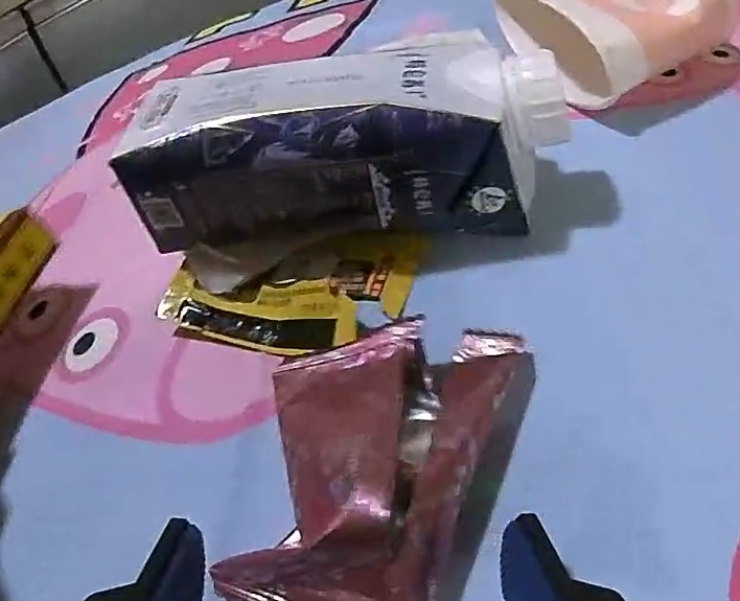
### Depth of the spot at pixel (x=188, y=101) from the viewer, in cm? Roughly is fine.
19 centimetres

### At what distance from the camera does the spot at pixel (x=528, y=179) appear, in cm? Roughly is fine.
18 centimetres

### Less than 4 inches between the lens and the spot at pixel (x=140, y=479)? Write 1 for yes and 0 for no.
0

